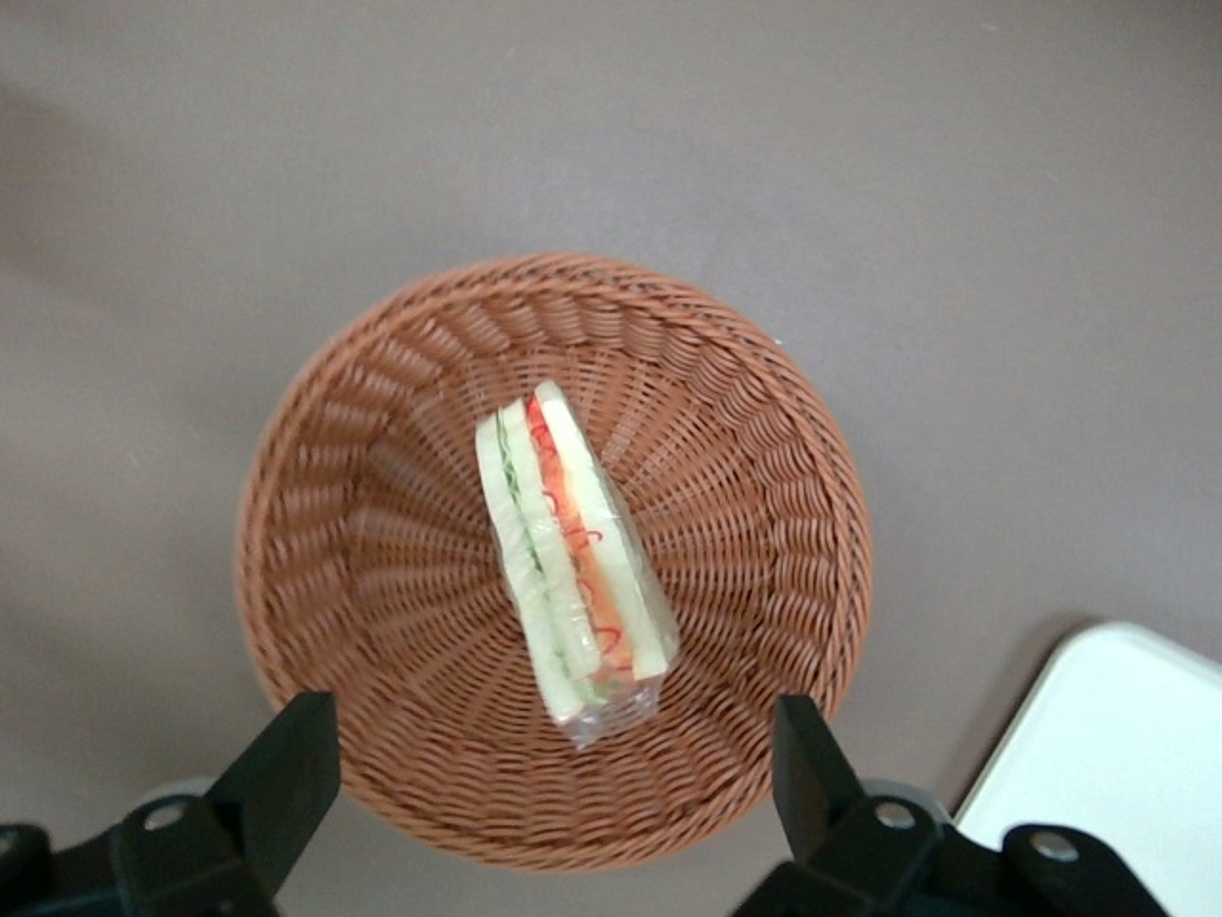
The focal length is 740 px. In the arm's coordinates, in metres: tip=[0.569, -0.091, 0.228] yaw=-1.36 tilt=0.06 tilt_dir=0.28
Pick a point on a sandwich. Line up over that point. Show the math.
Sandwich: at (575, 562)
Spot straight below the gripper: (584, 573)
Gap right in the picture ~ -0.003 m
Gap up in the picture ~ 0.004 m
Picture right, in the arm's axes = (cos(yaw), sin(yaw)) = (cos(-1.36), sin(-1.36)) = (0.209, -0.978)
Picture up, in the arm's axes = (-sin(yaw), cos(yaw)) = (0.978, 0.209)
Move = gap right * picture right + gap up * picture up = -0.003 * (0.209, -0.978) + 0.004 * (0.978, 0.209) = (0.003, 0.004) m
Goal = tip + move = (0.569, -0.091) + (0.003, 0.004) = (0.572, -0.087) m
Length of the move = sqrt(0.003**2 + 0.004**2) = 0.005 m
Lined up already (within 0.02 m)? 0.005 < 0.02, so yes
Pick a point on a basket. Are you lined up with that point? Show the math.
Basket: at (346, 497)
Spot straight below the gripper: (584, 573)
Gap right in the picture ~ -0.123 m
Gap up in the picture ~ 0.018 m
Picture right, in the arm's axes = (cos(yaw), sin(yaw)) = (cos(-1.36), sin(-1.36)) = (0.209, -0.978)
Picture up, in the arm's axes = (-sin(yaw), cos(yaw)) = (0.978, 0.209)
Move = gap right * picture right + gap up * picture up = -0.123 * (0.209, -0.978) + 0.018 * (0.978, 0.209) = (-0.008, 0.124) m
Goal = tip + move = (0.569, -0.091) + (-0.008, 0.124) = (0.561, 0.033) m
Length of the move = sqrt((-0.008)**2 + 0.124**2) = 0.124 m
Lined up (within 0.02 m)? 0.124 >= 0.02, so no
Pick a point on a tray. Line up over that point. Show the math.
Tray: at (1127, 767)
Spot straight below the gripper: (584, 573)
Gap right in the picture ~ 0.293 m
Gap up in the picture ~ -0.140 m
Picture right, in the arm's axes = (cos(yaw), sin(yaw)) = (cos(-1.36), sin(-1.36)) = (0.209, -0.978)
Picture up, in the arm's axes = (-sin(yaw), cos(yaw)) = (0.978, 0.209)
Move = gap right * picture right + gap up * picture up = 0.293 * (0.209, -0.978) + (-0.140) * (0.978, 0.209) = (-0.076, -0.316) m
Goal = tip + move = (0.569, -0.091) + (-0.076, -0.316) = (0.493, -0.407) m
Length of the move = sqrt((-0.076)**2 + (-0.316)**2) = 0.325 m
Lined up already (within 0.02 m)? 0.325 >= 0.02, so no
